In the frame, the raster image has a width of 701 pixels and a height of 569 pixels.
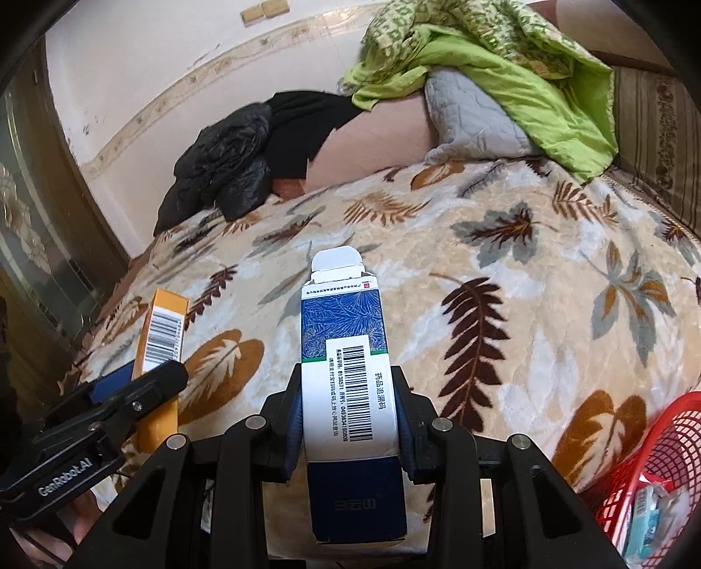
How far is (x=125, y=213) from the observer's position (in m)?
0.916

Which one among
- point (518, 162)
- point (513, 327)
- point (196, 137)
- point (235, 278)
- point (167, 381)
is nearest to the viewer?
point (167, 381)

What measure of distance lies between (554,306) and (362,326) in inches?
7.78

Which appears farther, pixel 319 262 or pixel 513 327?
pixel 513 327

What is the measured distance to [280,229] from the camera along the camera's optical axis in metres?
0.511

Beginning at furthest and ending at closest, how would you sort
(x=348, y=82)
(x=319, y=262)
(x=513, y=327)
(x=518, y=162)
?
(x=348, y=82) > (x=518, y=162) > (x=513, y=327) > (x=319, y=262)

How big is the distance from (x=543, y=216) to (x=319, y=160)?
0.555 m

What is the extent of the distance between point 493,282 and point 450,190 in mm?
247

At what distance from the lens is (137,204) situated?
0.900 m

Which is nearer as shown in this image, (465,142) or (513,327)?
(513,327)

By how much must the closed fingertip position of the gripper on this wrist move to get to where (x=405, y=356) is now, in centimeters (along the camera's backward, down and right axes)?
(-7.9, 0.7, 4.7)

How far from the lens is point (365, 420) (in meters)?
0.089

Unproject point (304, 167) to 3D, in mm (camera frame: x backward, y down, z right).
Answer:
(-650, -360, -109)

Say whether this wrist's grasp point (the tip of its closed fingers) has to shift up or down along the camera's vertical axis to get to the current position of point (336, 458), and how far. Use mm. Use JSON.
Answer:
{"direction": "down", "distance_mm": 19}

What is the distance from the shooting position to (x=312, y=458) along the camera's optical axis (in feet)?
0.280

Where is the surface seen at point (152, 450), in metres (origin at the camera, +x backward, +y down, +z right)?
(-0.099, 0.079, -0.103)

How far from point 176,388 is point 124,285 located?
768 millimetres

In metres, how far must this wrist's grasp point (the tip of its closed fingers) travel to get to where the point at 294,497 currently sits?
0.113

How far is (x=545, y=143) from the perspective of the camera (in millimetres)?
379

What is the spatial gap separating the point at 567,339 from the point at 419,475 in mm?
187

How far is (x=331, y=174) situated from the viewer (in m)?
0.655

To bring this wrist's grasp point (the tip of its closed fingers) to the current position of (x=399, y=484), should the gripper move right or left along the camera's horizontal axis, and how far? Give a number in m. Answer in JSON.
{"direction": "right", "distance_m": 0.018}

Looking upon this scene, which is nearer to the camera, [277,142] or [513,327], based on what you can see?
[513,327]

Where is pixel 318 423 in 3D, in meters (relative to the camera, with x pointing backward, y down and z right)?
(-0.091, 0.044, -0.010)

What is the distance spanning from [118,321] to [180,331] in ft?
1.671

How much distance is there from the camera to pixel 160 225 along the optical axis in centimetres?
74.3

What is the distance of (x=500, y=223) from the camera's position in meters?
0.309
